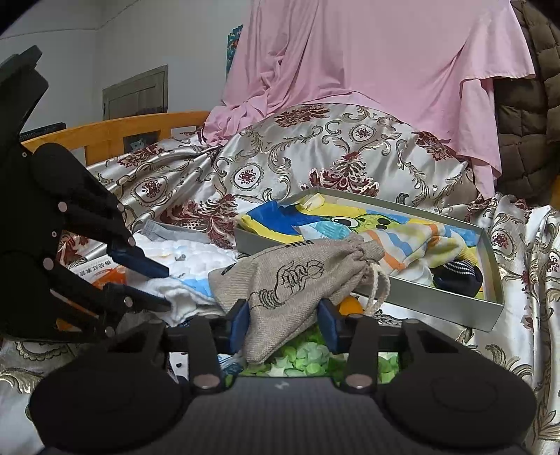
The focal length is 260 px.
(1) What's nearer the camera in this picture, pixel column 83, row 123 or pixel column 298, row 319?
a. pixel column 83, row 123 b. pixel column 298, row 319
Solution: b
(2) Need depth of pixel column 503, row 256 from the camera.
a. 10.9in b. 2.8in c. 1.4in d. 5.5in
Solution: a
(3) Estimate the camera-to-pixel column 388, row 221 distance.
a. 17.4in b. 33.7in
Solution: a
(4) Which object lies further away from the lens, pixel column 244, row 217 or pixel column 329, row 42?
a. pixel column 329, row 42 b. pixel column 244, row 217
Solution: a
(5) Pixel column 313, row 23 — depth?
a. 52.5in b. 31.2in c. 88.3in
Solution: b
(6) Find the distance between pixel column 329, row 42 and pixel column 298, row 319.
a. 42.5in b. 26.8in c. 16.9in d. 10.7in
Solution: a
